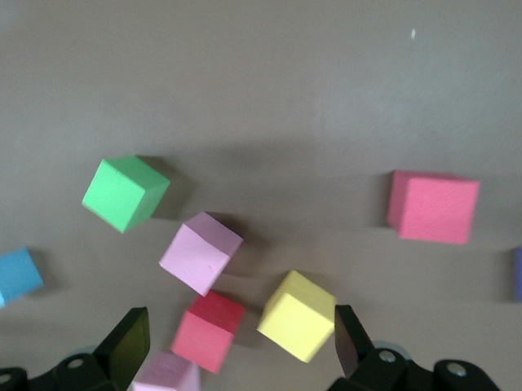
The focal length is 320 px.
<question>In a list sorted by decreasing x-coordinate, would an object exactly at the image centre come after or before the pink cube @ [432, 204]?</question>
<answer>after</answer>
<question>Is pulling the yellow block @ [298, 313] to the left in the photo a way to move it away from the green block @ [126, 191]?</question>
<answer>no</answer>
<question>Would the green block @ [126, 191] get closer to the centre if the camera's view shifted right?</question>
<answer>no</answer>
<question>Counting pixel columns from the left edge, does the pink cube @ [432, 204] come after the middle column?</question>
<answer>yes</answer>
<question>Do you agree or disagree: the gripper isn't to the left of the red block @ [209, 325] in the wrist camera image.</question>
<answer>agree</answer>
